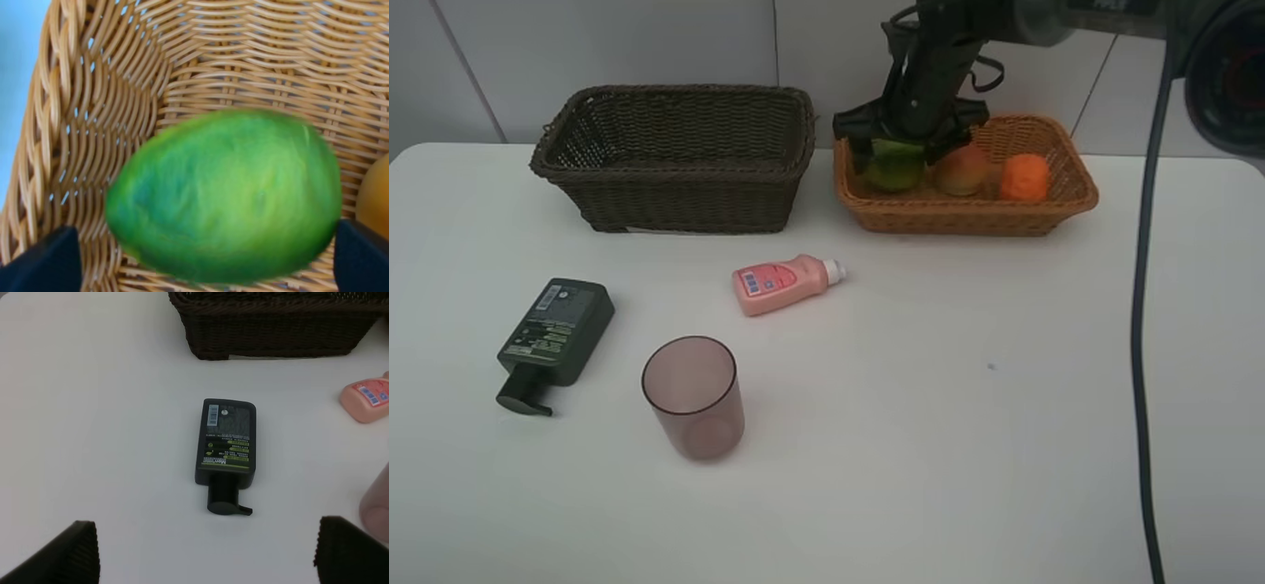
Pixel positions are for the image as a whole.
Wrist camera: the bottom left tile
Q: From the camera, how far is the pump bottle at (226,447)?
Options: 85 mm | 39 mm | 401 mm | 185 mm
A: 401 mm
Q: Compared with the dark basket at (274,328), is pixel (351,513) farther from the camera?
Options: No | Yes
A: No
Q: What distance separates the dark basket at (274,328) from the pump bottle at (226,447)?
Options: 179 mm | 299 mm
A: 179 mm
